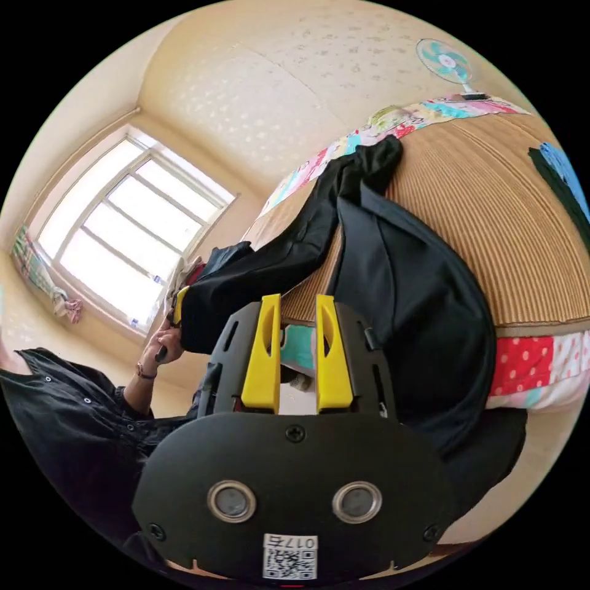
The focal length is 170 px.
Tell me how far it is between the surface at (227, 254) and the surface at (377, 279). Measure in cm. -> 77
Can the camera see the black long pants right now? Yes or no? -> yes
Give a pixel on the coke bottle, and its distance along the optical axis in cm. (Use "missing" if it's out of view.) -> missing
